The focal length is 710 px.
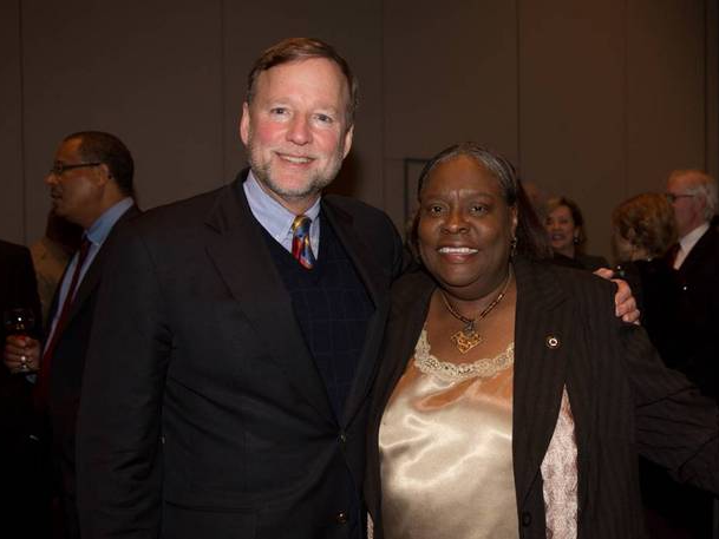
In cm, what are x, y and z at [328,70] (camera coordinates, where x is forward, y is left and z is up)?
(180, 8, 50)

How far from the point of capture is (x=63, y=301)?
3072 millimetres

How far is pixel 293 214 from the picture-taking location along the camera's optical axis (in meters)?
1.84

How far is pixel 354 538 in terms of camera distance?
180 cm

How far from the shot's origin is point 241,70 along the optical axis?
18.3 ft

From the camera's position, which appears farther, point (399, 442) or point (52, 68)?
point (52, 68)

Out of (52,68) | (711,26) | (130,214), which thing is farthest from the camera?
(711,26)

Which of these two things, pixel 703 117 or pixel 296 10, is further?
pixel 703 117

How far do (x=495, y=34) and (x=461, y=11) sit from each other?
17.1 inches

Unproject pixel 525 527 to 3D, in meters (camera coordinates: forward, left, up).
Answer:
(1.70, -0.40, -0.62)

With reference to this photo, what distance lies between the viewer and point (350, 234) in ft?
6.56

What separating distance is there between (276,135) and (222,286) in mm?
410

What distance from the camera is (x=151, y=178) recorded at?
535cm

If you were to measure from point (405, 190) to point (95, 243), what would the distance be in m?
3.71

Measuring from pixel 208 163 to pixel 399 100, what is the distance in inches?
71.0

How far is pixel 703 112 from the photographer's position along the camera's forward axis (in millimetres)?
7960

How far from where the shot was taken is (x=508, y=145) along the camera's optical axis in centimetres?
684

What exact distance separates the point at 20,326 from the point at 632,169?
21.5 feet

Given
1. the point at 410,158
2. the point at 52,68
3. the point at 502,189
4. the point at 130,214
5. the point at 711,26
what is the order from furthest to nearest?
1. the point at 711,26
2. the point at 410,158
3. the point at 52,68
4. the point at 130,214
5. the point at 502,189

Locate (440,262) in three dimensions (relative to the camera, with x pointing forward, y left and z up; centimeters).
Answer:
(192, -22, 2)

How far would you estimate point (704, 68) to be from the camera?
7.90 m

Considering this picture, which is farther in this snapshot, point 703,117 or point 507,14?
point 703,117

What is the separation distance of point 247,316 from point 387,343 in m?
0.54
